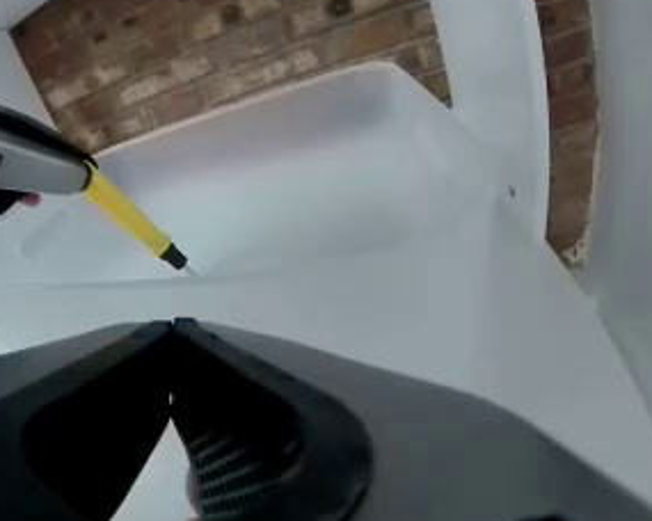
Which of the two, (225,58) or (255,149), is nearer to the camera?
(255,149)

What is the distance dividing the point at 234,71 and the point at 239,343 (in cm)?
56.8

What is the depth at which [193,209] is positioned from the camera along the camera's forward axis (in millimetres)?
422

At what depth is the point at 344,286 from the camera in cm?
14.3

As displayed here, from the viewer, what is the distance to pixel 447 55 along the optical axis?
48.5 cm

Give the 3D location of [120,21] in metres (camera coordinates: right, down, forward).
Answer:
(-0.341, -0.423, 0.439)

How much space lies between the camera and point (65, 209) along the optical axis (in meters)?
0.301

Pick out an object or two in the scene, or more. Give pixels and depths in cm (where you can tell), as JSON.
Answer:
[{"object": "box", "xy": [358, 181]}, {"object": "pen", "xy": [129, 220], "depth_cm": 21.4}]

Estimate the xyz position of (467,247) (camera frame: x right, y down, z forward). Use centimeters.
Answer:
(4.7, -0.3, 12.3)

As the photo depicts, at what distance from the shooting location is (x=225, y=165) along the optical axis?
0.382 metres

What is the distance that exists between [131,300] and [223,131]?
25.5cm

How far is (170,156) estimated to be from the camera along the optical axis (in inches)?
14.07

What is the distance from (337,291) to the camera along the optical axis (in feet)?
0.470

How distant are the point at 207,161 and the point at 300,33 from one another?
0.306 metres

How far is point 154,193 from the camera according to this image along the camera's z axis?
400 mm

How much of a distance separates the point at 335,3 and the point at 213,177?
0.355 m

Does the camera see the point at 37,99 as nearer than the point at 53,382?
No

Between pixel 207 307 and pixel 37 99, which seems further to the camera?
pixel 37 99
